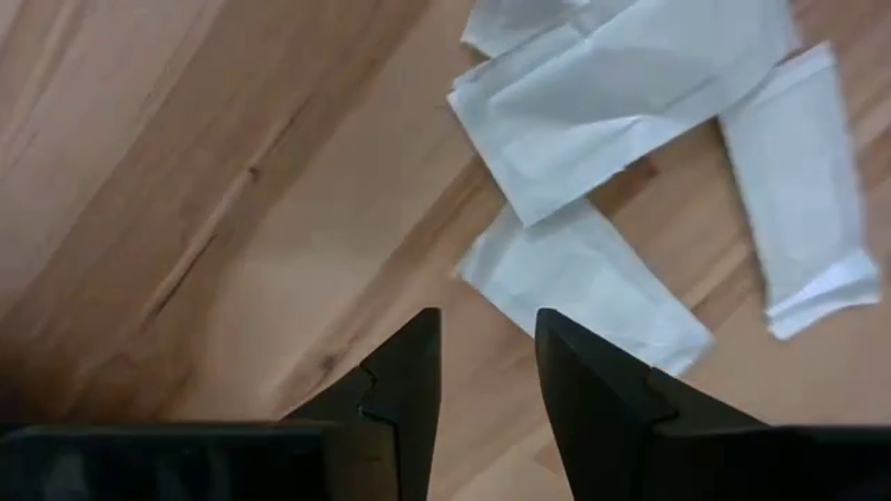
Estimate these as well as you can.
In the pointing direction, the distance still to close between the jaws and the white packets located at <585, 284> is 2.7 cm.
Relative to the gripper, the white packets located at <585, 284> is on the right.
